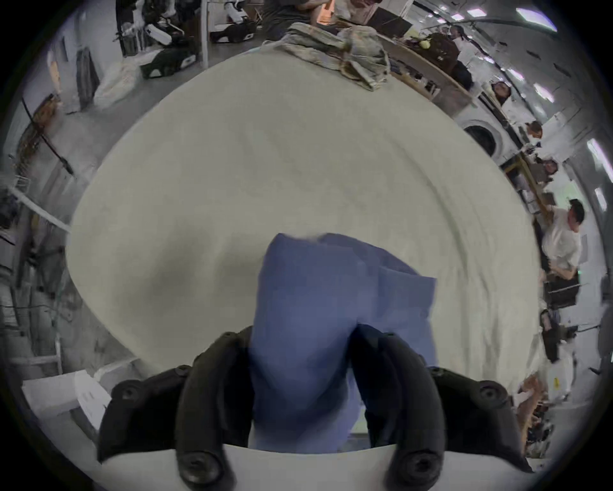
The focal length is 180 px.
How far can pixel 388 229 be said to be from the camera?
0.771ft

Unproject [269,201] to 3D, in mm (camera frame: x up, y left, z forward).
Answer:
(52, 43, 204)

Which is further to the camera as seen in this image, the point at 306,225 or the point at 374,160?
the point at 374,160

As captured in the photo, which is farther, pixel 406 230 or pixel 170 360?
pixel 406 230

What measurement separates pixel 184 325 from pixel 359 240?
0.221m

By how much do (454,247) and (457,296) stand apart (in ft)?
0.293

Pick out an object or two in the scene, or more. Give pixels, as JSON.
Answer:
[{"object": "blue shirt", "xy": [318, 315]}]

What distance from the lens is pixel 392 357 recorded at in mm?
69

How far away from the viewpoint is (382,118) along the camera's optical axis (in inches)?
12.68

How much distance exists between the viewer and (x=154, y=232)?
0.163 metres

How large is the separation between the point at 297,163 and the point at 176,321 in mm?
239

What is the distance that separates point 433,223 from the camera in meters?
0.263

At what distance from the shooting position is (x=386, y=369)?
65 millimetres

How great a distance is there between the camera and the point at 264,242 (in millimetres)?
190

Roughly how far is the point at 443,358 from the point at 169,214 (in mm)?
439

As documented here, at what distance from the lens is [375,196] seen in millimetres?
245

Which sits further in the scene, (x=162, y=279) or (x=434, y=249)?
(x=434, y=249)

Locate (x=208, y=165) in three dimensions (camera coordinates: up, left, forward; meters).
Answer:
(0.104, 0.127, 0.198)
